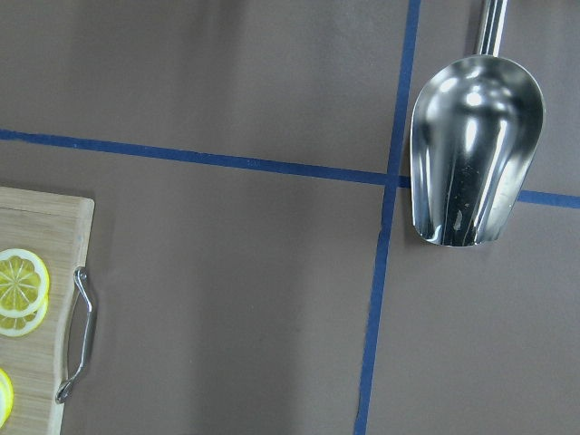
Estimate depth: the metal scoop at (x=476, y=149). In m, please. 0.331 meters
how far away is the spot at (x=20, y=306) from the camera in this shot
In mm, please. 360 millimeters
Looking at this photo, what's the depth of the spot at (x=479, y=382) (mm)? 349 millimeters
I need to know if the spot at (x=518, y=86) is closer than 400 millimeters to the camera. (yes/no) yes
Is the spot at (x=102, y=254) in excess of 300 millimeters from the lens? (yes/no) yes
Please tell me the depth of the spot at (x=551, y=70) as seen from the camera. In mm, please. 356 millimeters
